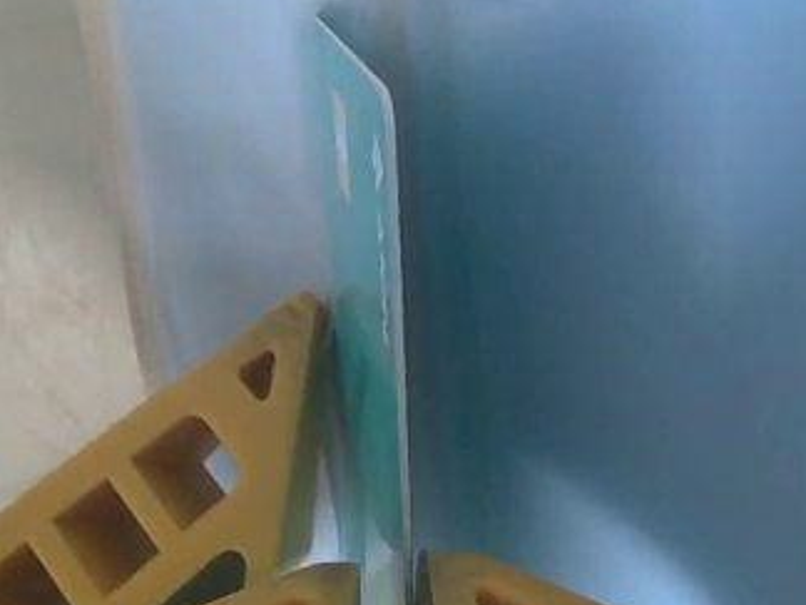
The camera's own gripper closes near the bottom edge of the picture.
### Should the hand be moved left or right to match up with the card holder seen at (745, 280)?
Right.

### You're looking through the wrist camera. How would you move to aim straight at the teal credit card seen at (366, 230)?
4 mm left, 25 mm up.

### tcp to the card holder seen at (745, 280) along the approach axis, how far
Roughly 6 mm.

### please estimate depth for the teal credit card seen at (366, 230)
Roughly 108 mm.

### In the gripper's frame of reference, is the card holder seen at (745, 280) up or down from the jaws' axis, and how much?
32 mm up.

